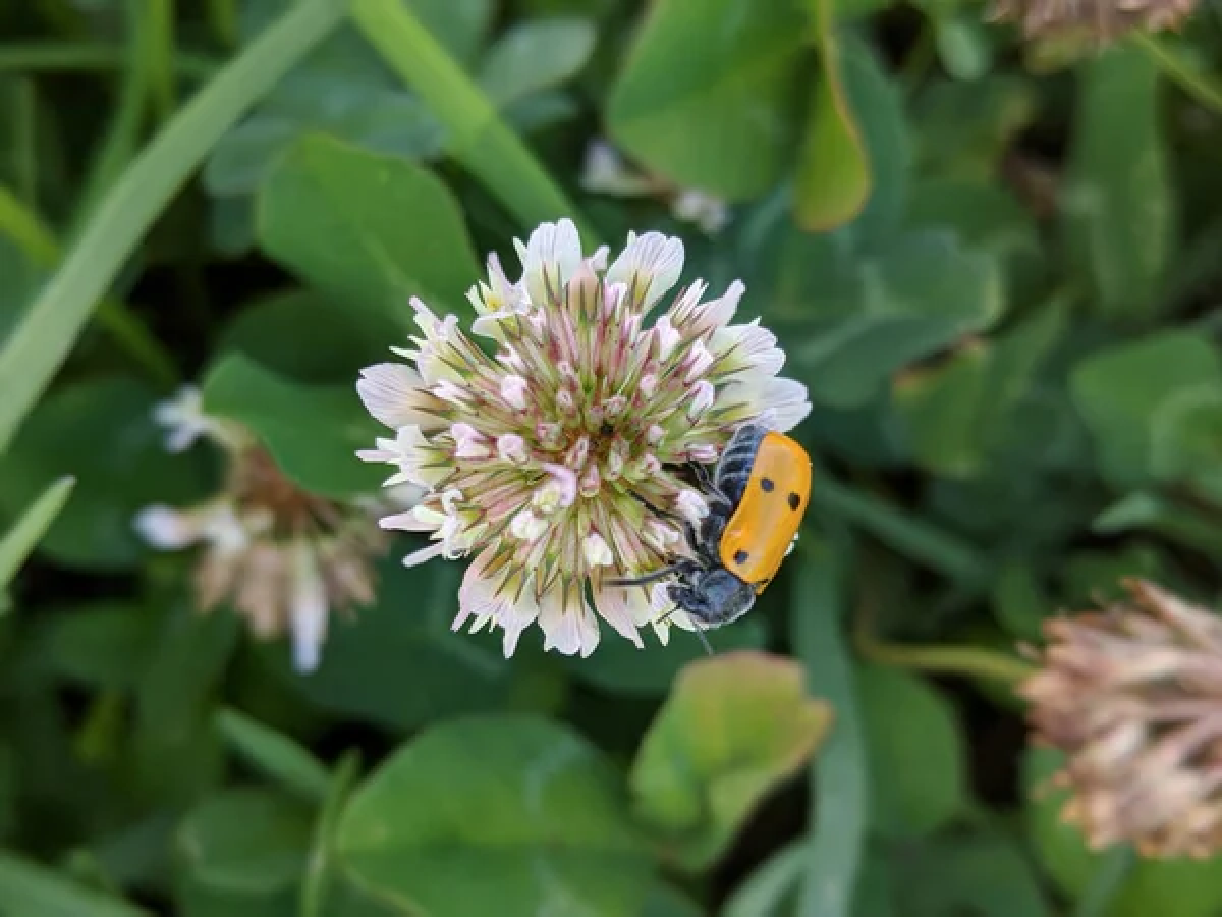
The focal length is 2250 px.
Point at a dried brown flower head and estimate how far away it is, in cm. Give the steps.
Pixel: (267, 536)
Edge pixels: (157, 418), (349, 610)
Span in the image = sqrt((349 - 157)^2 + (610 - 418)^2) = 272 px
Physical span: about 1.6 cm
Distance from the camera = focal length * physical span / span in the image = 2250 * 1.6 / 272 = 13.2 cm
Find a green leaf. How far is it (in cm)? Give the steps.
Pixel: (1119, 184)
Edge pixels: (1117, 47), (1123, 316)
Span in the image = sqrt((1123 - 1117)^2 + (316 - 47)^2) = 269 px
Physical span: about 1.8 cm
Distance from the camera = focal length * physical span / span in the image = 2250 * 1.8 / 269 = 15.1 cm
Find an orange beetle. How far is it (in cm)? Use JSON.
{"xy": [740, 526], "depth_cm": 10.4}
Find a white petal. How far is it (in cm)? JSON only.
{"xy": [306, 610], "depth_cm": 13.2}
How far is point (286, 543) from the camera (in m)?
0.133
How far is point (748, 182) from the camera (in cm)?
13.6
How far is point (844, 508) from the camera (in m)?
0.145
